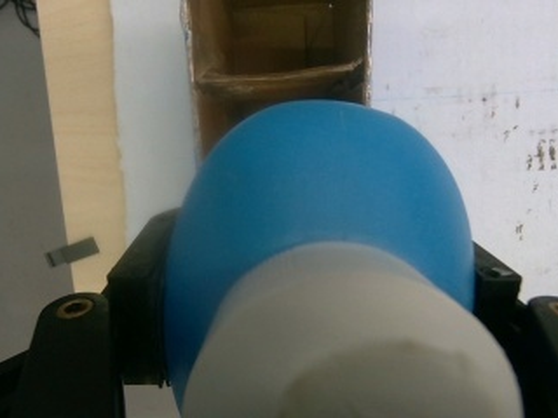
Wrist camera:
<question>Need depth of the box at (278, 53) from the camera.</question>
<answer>It's roughly 37.2 cm from the lens.</answer>
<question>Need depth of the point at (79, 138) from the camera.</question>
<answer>It's roughly 41.1 cm from the lens.</answer>
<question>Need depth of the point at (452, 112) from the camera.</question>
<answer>It's roughly 38.3 cm from the lens.</answer>
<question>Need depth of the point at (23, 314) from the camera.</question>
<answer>It's roughly 113.4 cm from the lens.</answer>
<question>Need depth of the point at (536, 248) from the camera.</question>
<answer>It's roughly 40.6 cm from the lens.</answer>
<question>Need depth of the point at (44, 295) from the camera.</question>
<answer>It's roughly 112.0 cm from the lens.</answer>
